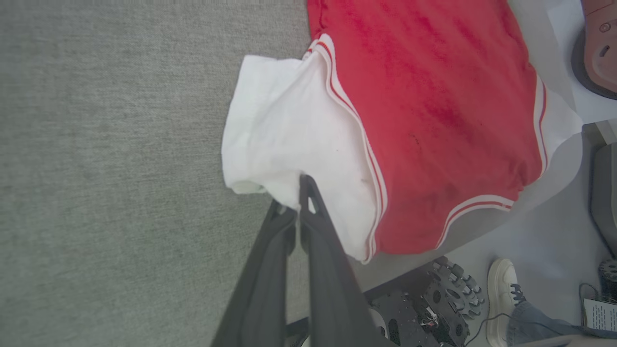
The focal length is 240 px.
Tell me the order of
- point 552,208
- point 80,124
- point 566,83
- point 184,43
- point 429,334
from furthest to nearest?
point 552,208, point 429,334, point 566,83, point 184,43, point 80,124

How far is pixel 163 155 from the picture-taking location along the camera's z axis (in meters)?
0.125

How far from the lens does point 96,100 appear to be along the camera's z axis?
11.3cm

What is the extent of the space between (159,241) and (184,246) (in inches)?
0.51

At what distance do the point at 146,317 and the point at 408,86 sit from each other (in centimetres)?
24.8

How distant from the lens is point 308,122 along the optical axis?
15.3 centimetres

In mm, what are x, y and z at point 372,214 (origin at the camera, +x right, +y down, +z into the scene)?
(47, 34, 168)

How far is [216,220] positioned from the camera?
0.136 m

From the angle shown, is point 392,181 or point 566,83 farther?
point 566,83

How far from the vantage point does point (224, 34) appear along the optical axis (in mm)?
142

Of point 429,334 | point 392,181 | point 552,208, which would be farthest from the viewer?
point 552,208

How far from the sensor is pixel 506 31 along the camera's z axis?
294 mm

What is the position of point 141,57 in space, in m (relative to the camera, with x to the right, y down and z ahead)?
(-0.088, -0.058, 0.122)

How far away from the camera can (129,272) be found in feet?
0.388

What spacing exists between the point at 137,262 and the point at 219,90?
104mm

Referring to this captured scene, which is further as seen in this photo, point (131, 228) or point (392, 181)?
point (392, 181)

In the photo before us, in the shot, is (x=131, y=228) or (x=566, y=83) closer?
(x=131, y=228)

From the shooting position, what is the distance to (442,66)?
0.750ft

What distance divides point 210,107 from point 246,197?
5.7cm

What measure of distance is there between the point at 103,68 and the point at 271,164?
0.098 metres

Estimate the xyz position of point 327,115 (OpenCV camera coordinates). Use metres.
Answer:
(0.014, -0.034, 0.159)

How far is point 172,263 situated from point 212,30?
0.136 meters

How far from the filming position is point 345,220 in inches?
6.38
